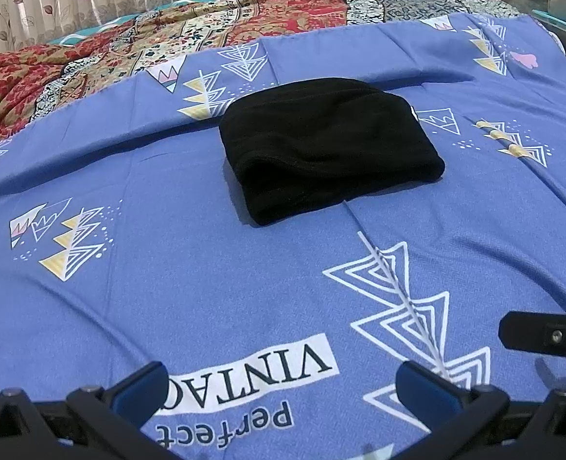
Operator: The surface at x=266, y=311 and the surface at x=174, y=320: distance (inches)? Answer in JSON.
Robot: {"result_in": 3.1}
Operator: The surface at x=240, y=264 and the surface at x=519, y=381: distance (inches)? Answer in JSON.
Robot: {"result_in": 10.0}
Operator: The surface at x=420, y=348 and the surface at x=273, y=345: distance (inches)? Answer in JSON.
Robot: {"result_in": 4.2}
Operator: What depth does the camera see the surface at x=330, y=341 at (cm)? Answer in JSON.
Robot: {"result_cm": 25.3}
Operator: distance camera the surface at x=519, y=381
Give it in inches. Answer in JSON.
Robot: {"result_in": 7.8}
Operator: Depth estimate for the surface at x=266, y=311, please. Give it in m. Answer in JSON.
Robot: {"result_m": 0.283}
